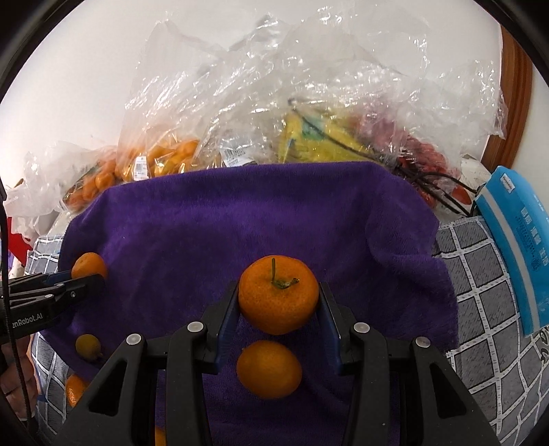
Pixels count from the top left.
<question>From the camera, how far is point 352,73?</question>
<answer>0.135 m</answer>
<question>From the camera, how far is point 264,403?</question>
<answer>0.092 m</answer>
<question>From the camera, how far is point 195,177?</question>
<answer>0.193 m</answer>
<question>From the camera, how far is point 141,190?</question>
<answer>0.202 m</answer>
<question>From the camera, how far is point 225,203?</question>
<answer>0.198 m</answer>
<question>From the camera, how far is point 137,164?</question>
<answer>0.251 m</answer>
